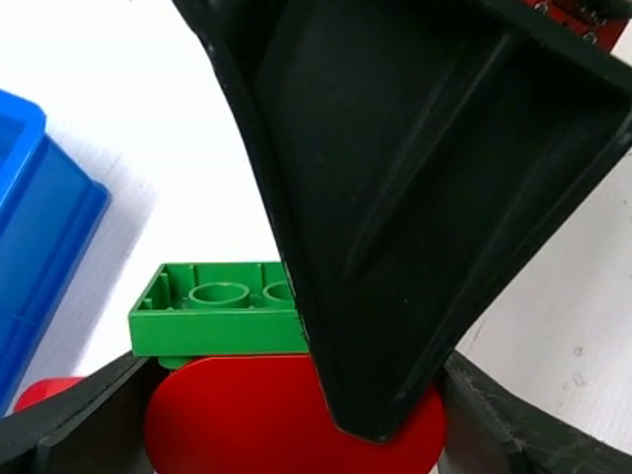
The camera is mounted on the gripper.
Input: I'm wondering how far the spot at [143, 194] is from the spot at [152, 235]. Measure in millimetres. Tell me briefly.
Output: Roughly 26 millimeters.
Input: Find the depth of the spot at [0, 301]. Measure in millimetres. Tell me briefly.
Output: It's roughly 287 millimeters from the lens.
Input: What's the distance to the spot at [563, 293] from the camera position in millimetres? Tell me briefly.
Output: 316 millimeters.
